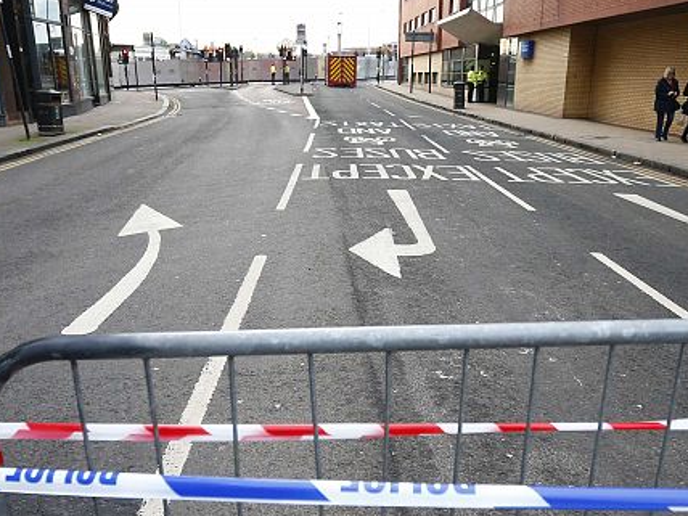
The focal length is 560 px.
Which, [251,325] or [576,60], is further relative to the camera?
[576,60]

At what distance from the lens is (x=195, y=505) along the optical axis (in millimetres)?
2754

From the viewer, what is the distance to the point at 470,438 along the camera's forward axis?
3182mm

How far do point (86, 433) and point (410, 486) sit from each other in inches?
38.5

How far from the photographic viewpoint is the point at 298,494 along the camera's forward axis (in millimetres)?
1458

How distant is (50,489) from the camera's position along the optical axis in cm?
149

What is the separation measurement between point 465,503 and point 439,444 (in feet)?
5.65

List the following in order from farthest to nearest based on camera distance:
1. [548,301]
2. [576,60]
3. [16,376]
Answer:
[576,60], [548,301], [16,376]

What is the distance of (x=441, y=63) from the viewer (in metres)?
43.3

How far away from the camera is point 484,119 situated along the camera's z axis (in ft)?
74.8

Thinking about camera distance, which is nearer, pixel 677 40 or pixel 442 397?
pixel 442 397

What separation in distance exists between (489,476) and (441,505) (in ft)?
5.08

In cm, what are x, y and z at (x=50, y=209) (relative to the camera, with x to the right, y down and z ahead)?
(-426, -71, 804)

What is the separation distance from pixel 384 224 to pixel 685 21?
15.5 metres

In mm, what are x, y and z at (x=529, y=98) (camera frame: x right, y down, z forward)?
(8524, -7354, 25258)

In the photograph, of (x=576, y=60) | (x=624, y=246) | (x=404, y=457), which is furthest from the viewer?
(x=576, y=60)

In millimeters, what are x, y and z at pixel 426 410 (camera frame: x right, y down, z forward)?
(483, 883, 3349)

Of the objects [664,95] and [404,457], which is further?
[664,95]

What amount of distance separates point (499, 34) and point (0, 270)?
29.8m

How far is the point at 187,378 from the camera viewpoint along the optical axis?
3699 millimetres

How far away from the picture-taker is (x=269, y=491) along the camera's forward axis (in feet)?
4.77

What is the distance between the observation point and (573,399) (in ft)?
11.5

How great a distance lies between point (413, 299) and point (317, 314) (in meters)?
0.89
